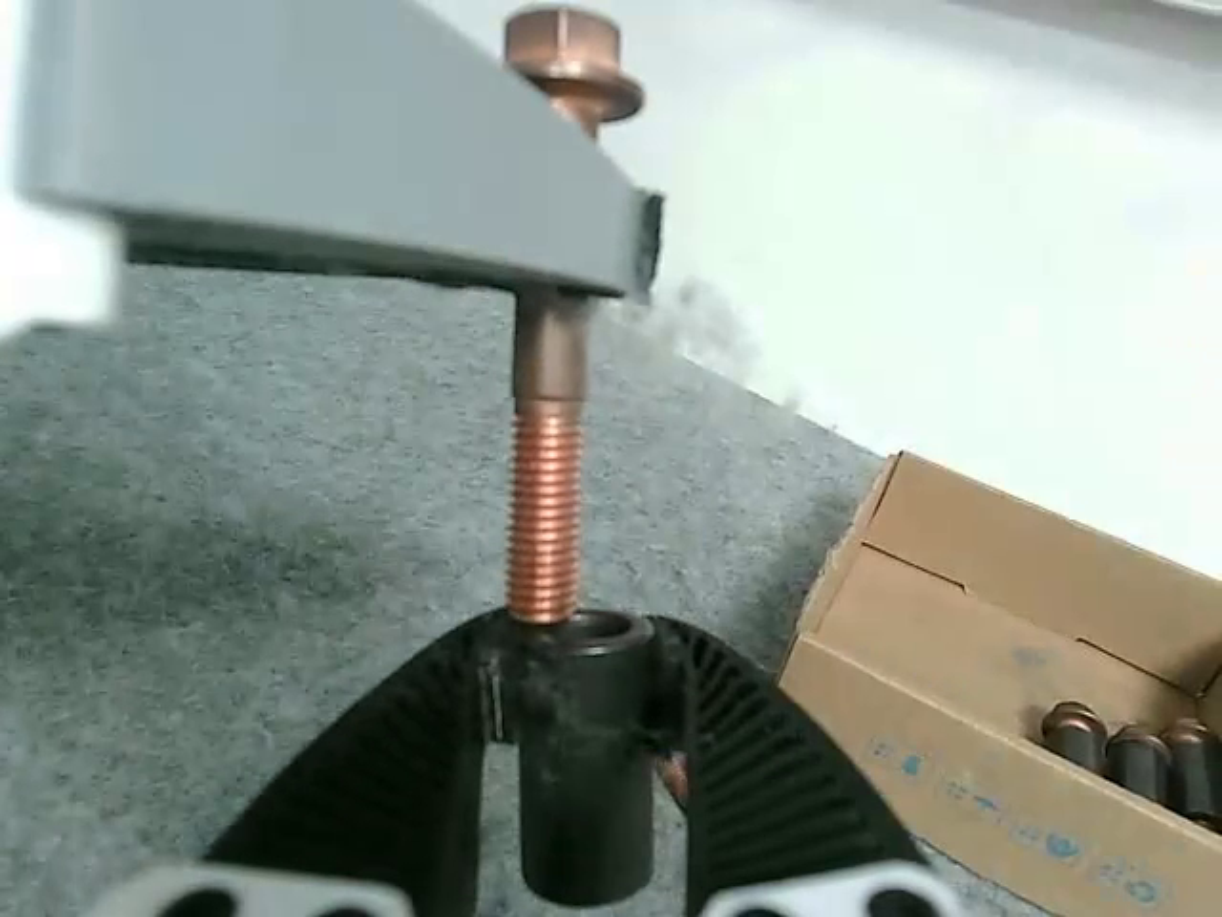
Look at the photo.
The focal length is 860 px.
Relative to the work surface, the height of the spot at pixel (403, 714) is 134 mm.
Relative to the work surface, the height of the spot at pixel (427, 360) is 0 mm.
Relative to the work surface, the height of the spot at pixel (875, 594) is 0 mm.
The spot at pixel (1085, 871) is 21 mm above the work surface.
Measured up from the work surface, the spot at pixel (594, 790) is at 122 mm.
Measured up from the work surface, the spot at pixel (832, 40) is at 197 mm.
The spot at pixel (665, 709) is 131 mm above the work surface.
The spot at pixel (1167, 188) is 175 mm above the work surface.
